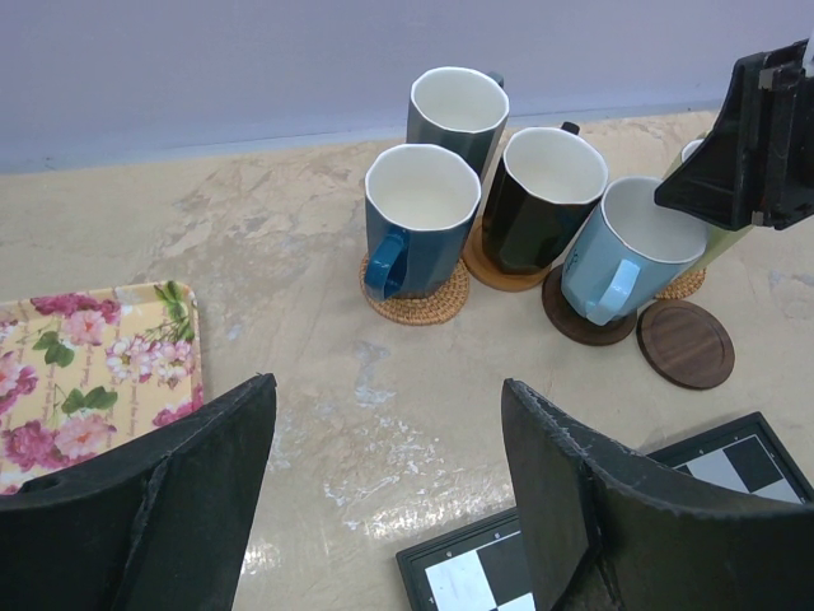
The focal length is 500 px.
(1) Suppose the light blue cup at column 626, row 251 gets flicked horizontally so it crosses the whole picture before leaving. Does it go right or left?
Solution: Left.
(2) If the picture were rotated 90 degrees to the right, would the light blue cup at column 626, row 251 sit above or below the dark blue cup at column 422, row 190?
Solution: Below.
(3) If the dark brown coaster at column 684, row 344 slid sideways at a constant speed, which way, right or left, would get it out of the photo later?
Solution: Left.
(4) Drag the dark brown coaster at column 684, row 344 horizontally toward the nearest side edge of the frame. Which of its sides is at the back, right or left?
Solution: Left.
